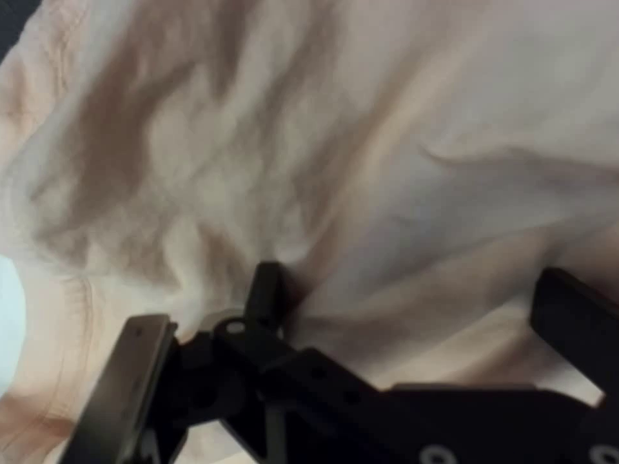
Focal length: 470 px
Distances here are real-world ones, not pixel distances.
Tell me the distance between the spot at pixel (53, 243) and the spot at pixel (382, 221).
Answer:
0.101 metres
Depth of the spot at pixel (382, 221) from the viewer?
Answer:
0.142 metres
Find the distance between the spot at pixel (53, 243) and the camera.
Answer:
0.149 metres
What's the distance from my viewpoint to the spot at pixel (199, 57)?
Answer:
0.139 metres
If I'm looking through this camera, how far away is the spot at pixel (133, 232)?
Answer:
0.153 metres
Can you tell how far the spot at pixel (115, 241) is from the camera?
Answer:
0.153 metres
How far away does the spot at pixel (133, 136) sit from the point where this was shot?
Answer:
0.146 metres
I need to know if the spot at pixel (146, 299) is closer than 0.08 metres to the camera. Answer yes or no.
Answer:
no
